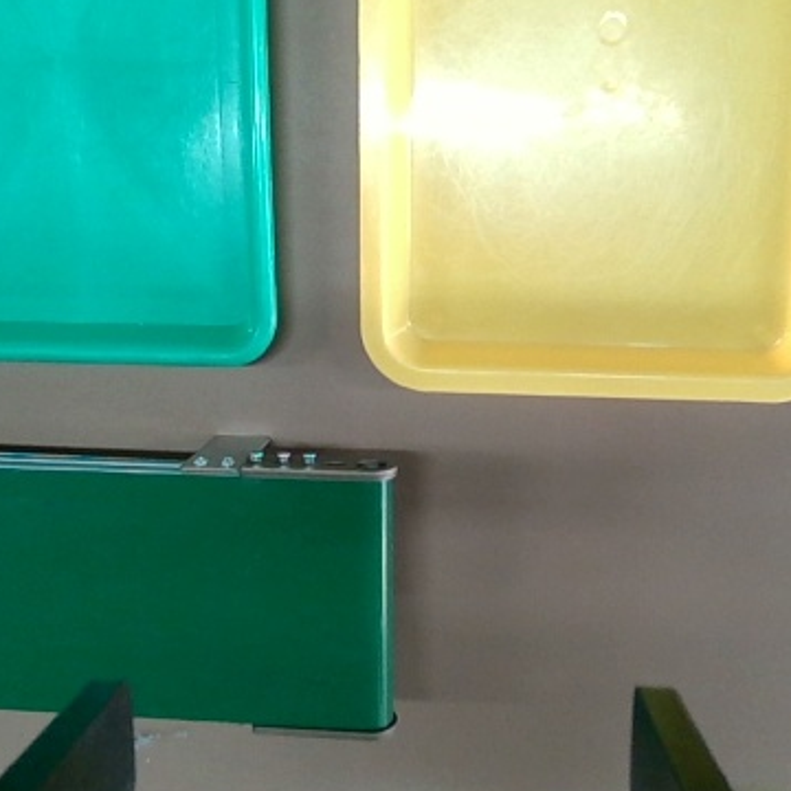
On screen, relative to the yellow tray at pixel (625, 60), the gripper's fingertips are lower.
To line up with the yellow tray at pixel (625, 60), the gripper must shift right.
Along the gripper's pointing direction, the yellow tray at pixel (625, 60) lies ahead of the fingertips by 31.5 cm.
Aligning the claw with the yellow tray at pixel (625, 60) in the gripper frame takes 10.9 cm right and 20.6 cm up.
